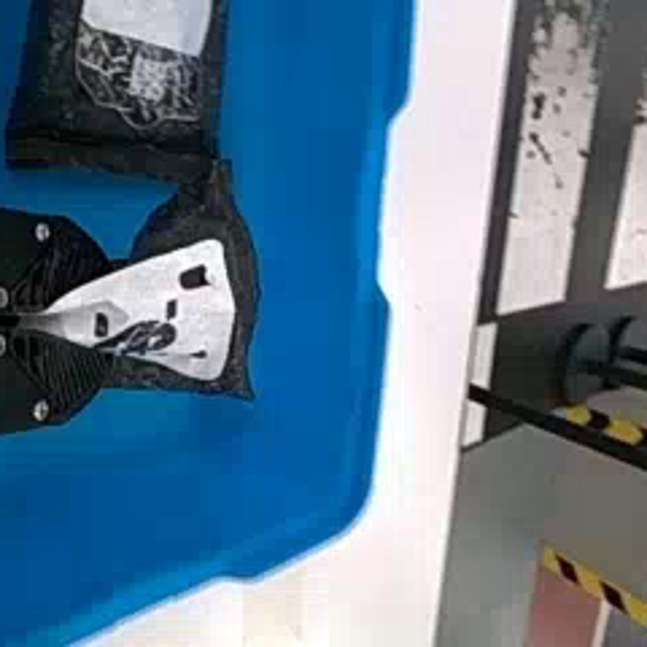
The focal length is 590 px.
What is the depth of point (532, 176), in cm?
178.1
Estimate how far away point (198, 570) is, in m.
0.25
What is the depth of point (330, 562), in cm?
40.9
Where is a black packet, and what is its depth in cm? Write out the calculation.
Location: (117, 111)
Endpoints: (21, 78), (220, 93)
Apparent span = sqrt((220 - 21)^2 + (93 - 78)^2) = 200 px
True span: about 7.7 cm
Depth = focal length * true span / apparent span = 590 * 7.7 / 200 = 22.7 cm
